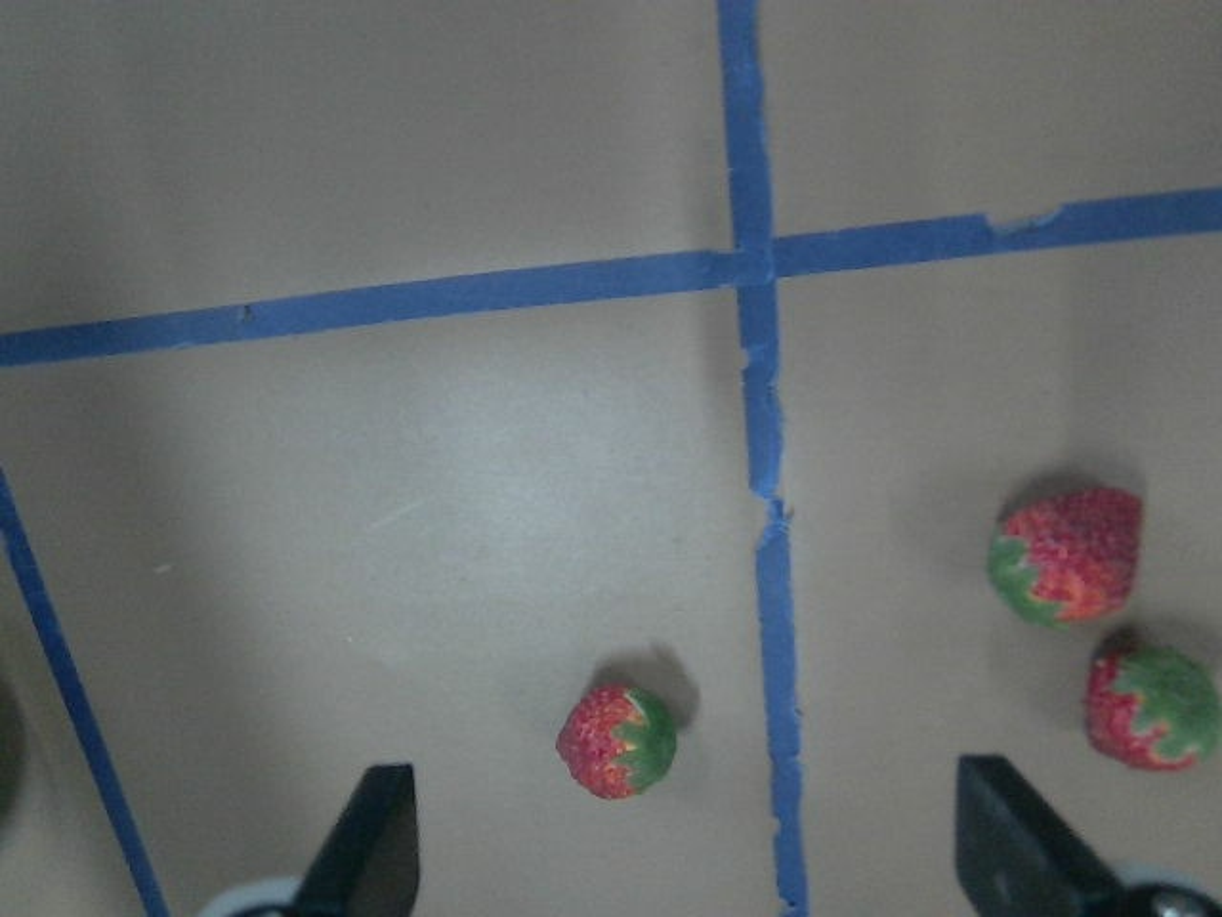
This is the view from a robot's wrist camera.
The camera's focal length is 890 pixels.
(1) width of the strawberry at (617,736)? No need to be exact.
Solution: Approximately 3 centimeters
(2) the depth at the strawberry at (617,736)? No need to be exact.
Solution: Approximately 24 centimeters
